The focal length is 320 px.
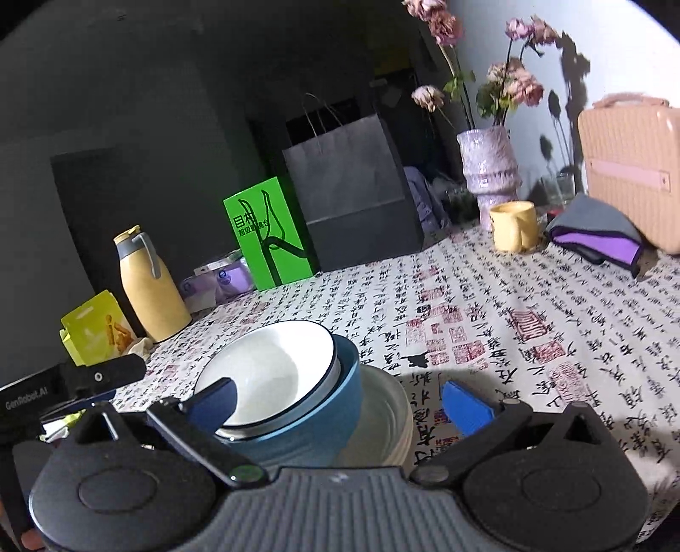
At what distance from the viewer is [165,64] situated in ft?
7.175

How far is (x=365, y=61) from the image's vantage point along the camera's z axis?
308.8cm

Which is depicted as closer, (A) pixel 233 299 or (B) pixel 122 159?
(A) pixel 233 299

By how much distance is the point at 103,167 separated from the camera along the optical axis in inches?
96.99

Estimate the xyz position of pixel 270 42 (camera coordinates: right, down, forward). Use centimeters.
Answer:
(-77.8, -288.5, 247.4)

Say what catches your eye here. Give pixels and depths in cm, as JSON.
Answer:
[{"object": "yellow mug", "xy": [511, 225], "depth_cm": 48.7}]

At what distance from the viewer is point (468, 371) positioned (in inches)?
11.99

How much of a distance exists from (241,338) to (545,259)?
49.8 centimetres

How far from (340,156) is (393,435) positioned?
2.048ft

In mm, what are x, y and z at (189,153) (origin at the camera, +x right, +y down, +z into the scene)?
(-1531, -1553, 2654)

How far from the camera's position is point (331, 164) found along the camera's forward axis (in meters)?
0.684

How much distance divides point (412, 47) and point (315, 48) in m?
1.425

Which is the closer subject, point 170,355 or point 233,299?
point 170,355

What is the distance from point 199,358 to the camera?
22.64 inches

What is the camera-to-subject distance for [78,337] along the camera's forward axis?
1.857ft

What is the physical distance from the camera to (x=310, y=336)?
25.7 cm

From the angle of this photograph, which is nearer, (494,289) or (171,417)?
(171,417)

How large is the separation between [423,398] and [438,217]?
4.028 feet
